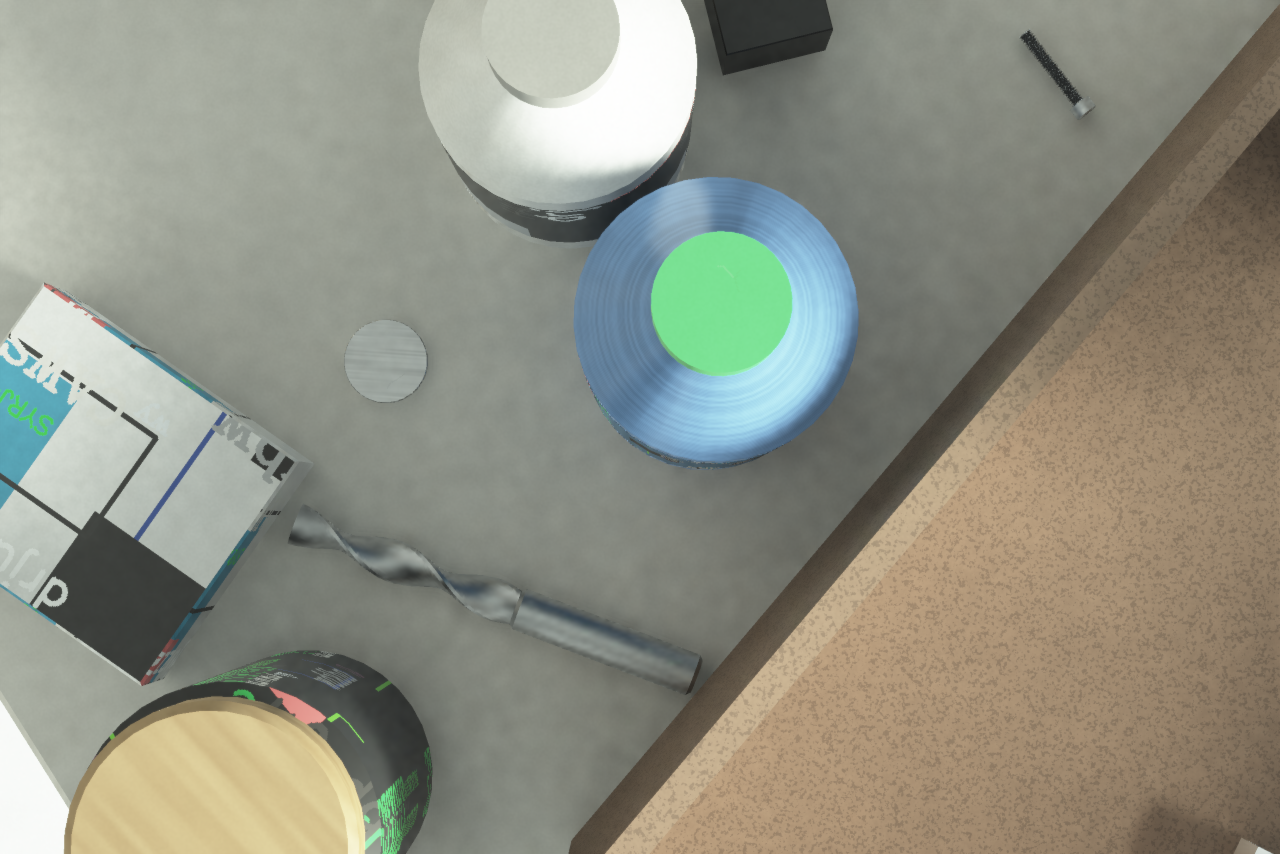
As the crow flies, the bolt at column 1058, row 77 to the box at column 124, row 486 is 27.1 centimetres.
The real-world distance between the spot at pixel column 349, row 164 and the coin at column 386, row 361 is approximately 5.5 centimetres.
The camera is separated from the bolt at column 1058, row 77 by 64.9 centimetres.
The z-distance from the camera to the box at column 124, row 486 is 62.0 centimetres.
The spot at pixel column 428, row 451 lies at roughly 65.0 centimetres from the camera.
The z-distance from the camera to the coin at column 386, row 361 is 64.9 centimetres.
